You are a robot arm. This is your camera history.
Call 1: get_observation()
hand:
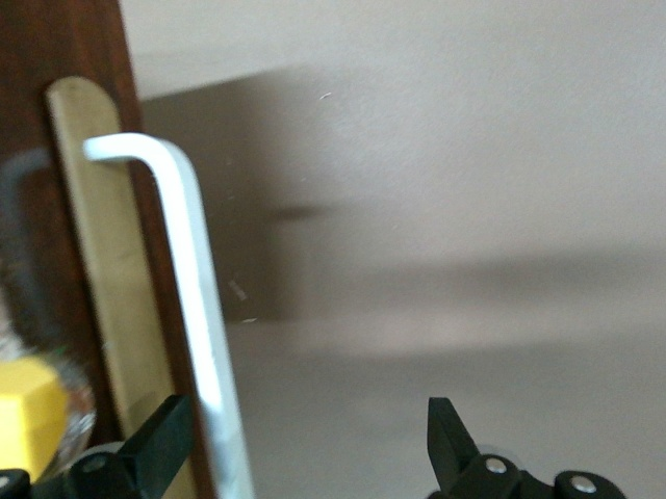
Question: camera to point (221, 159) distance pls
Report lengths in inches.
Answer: Around 11.3 inches.

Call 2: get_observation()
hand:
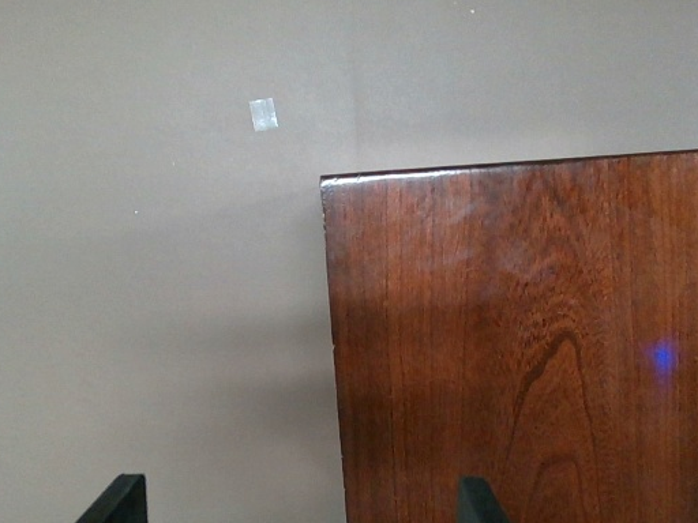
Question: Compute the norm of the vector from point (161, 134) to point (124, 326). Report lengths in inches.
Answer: Best guess: 8.2 inches.

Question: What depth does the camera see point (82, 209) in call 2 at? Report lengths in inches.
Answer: Around 21.6 inches.

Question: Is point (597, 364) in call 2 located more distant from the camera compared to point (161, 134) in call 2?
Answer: no

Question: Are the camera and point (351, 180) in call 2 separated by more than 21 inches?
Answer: no

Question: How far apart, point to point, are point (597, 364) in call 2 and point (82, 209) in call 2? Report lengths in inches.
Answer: 19.8 inches or so.

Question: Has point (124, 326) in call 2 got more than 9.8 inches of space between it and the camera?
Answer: yes

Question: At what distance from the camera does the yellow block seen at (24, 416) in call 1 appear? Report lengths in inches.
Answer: 4.8 inches.

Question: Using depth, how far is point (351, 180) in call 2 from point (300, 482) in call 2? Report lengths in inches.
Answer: Around 15.4 inches.

